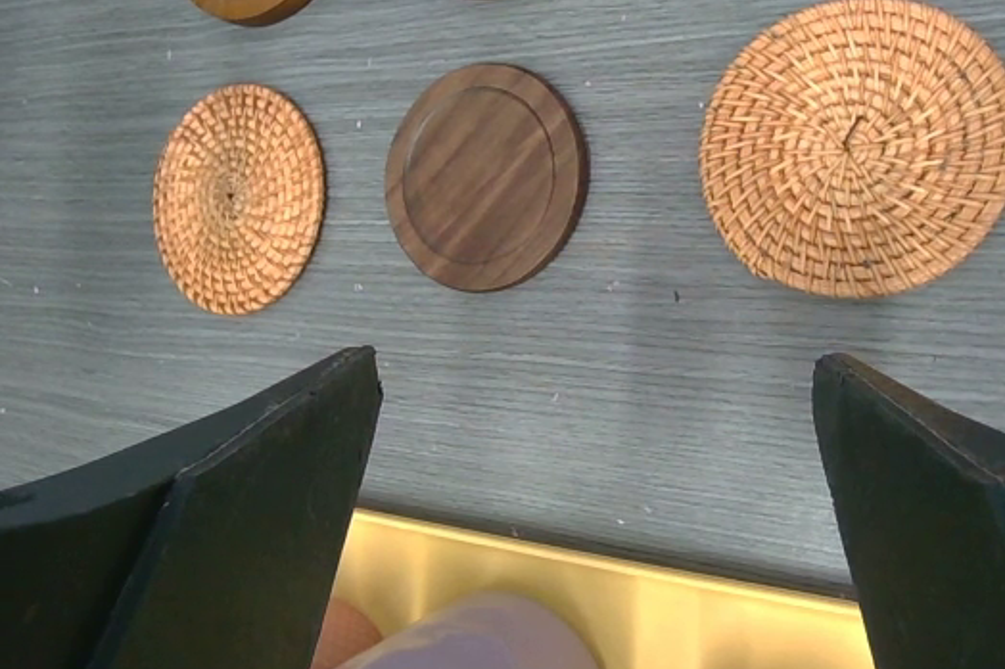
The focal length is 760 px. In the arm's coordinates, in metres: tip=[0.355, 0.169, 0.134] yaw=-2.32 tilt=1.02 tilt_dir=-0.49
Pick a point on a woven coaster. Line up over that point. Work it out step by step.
Woven coaster: pixel (864, 142)
Where the gripper would land: (732, 358)
Error right in the picture ≈ 0.046 m
Error up in the picture ≈ 0.068 m
Picture right, in the arm's axes = (cos(yaw), sin(yaw)) = (cos(-2.32), sin(-2.32)) = (-0.681, -0.732)
Picture up, in the arm's axes = (-sin(yaw), cos(yaw)) = (0.732, -0.681)
Move = error right · picture right + error up · picture up = 0.046 · (-0.681, -0.732) + 0.068 · (0.732, -0.681) = (0.018, -0.080) m
Goal = tip + move = (0.355, 0.169) + (0.018, -0.080) = (0.373, 0.089) m
Distance to move = √(0.018² + (-0.080)²) = 0.082 m
Lined up to begin with (within 0.02 m)? 0.082 ≥ 0.02, so no
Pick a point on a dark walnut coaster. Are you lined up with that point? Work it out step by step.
Dark walnut coaster: pixel (488, 158)
Where the gripper would land: (732, 358)
Error right in the picture ≈ -0.092 m
Error up in the picture ≈ 0.077 m
Picture right, in the arm's axes = (cos(yaw), sin(yaw)) = (cos(-2.32), sin(-2.32)) = (-0.681, -0.732)
Picture up, in the arm's axes = (-sin(yaw), cos(yaw)) = (0.732, -0.681)
Move = error right · picture right + error up · picture up = -0.092 · (-0.681, -0.732) + 0.077 · (0.732, -0.681) = (0.119, 0.015) m
Goal = tip + move = (0.355, 0.169) + (0.119, 0.015) = (0.474, 0.184) m
Distance to move = √(0.119² + 0.015²) = 0.120 m
Lined up (within 0.02 m)? 0.120 ≥ 0.02, so no
